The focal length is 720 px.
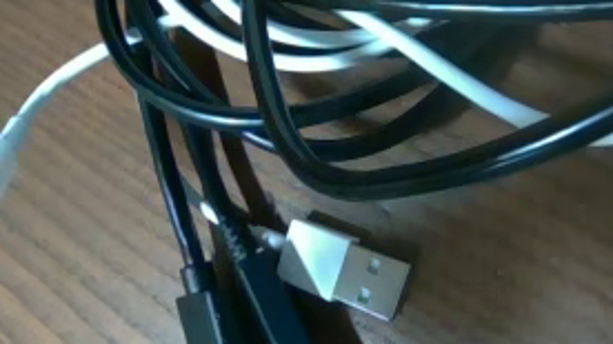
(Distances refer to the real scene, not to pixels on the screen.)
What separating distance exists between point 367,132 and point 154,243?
59 mm

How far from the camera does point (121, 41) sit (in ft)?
0.493

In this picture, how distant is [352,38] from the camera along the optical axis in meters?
0.136

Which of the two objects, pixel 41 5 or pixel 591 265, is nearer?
pixel 591 265

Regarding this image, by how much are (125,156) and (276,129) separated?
5.9 centimetres

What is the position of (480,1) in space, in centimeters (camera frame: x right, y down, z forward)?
(2.7, -2.7, 12.1)

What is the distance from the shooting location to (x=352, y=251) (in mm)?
145

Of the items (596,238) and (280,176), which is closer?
(596,238)

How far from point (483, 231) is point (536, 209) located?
10 millimetres

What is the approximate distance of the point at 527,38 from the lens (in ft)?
0.452

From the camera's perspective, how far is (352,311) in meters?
0.147

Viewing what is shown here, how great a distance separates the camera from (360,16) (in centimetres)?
13.2

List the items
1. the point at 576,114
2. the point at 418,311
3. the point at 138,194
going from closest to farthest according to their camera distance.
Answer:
the point at 576,114, the point at 418,311, the point at 138,194

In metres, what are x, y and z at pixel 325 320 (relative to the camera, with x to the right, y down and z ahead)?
(0.004, 0.031, 0.149)

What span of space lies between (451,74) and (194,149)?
59mm

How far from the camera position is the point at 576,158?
0.132 m

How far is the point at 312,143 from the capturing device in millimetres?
149

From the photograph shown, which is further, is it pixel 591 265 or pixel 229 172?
pixel 229 172

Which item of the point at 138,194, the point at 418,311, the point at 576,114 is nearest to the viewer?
the point at 576,114

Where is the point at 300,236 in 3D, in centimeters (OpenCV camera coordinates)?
(-0.1, 1.3, 14.7)

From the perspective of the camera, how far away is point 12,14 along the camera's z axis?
19.5 cm

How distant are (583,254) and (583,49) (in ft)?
0.118

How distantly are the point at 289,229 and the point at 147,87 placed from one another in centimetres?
4.1
